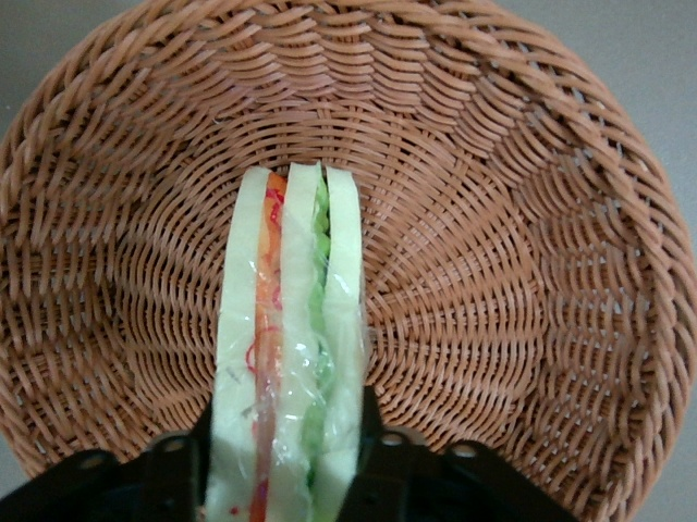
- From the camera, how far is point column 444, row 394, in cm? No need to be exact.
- Around 21 centimetres.
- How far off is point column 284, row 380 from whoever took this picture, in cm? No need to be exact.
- About 13 centimetres from the camera.
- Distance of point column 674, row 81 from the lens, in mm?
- Around 186 millimetres.
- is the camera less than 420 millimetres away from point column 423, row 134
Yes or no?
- yes
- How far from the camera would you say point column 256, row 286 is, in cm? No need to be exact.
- Looks like 14 centimetres.
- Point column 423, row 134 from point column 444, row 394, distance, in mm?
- About 126 millimetres, straight-line.
